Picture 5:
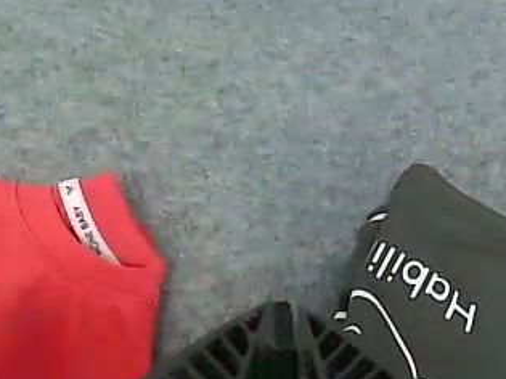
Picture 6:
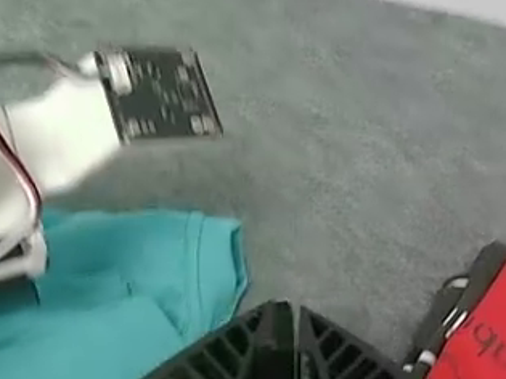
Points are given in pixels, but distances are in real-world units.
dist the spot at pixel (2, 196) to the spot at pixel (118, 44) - 263 millimetres
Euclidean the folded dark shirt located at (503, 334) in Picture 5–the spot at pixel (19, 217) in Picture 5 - 267 millimetres
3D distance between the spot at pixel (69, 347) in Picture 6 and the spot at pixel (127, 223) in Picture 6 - 67 millimetres
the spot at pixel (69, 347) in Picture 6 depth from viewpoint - 357 millimetres
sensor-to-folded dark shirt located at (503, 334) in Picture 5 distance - 385 millimetres
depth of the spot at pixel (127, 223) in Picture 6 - 384 millimetres
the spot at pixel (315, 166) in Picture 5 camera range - 460 millimetres
